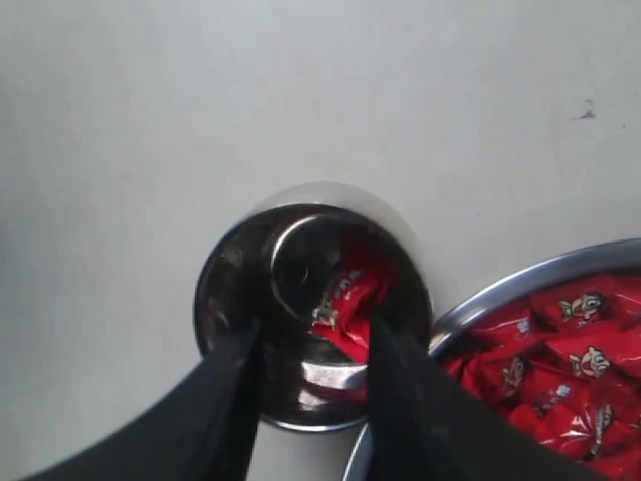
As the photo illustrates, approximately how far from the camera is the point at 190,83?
21.7cm

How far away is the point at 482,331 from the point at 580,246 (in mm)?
58

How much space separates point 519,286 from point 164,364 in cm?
15.6

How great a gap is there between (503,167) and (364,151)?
0.058m

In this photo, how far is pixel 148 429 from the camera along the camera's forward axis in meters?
0.070

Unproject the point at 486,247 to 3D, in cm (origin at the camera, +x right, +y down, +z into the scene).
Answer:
(7.1, 1.2, 20.9)

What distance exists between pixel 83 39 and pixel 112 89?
25mm

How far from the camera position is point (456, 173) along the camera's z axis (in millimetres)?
208

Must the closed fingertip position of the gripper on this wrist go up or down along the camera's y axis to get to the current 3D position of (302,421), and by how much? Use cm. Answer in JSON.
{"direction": "down", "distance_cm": 2.6}

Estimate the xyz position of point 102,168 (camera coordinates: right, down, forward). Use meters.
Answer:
(-0.097, -0.023, 0.224)

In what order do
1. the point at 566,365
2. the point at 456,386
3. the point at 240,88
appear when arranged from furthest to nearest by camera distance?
the point at 240,88
the point at 566,365
the point at 456,386

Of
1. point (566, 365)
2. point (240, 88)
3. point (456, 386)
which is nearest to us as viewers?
point (456, 386)

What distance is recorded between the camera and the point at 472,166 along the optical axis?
207 mm

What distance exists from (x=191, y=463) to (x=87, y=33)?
21.2cm

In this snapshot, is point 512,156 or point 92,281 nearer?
point 512,156

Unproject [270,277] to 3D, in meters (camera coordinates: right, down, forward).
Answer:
(-0.020, 0.024, 0.202)

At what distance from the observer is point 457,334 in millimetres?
176

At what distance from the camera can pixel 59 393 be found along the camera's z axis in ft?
0.766

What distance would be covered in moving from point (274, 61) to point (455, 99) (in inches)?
3.06

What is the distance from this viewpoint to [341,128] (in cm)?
21.1

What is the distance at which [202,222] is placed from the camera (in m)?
0.221

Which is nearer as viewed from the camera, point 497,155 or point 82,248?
point 497,155

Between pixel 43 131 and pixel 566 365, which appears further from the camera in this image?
pixel 43 131

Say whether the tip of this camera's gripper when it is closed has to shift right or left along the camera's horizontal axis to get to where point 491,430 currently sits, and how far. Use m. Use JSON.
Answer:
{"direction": "right", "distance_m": 0.025}

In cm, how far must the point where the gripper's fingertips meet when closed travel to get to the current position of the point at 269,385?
4.2

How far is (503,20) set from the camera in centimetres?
20.1

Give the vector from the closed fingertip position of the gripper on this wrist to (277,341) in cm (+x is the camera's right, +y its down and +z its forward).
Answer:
(-1.4, 1.3, 6.0)
